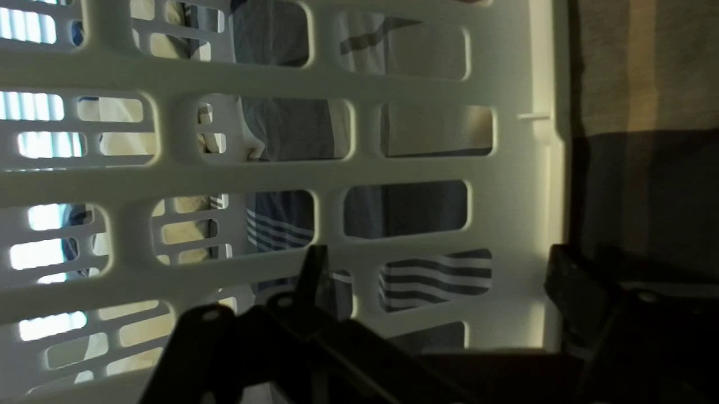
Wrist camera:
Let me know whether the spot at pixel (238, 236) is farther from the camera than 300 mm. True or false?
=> True
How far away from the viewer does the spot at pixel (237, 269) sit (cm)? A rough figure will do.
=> 14 cm
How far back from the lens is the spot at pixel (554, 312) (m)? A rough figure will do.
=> 0.19 m
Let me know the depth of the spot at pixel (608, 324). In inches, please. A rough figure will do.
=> 4 in
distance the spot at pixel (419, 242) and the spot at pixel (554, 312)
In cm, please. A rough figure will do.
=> 8 cm
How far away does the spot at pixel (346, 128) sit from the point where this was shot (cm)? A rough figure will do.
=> 31 cm
